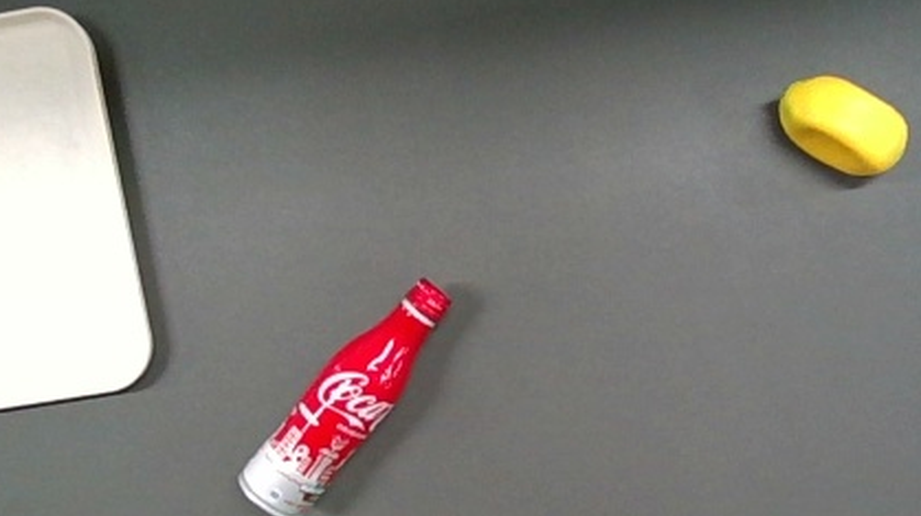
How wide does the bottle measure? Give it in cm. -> Roughly 5.0 cm.
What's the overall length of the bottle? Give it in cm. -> About 18.5 cm.
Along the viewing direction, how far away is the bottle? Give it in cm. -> Roughly 55.0 cm from the viewpoint.
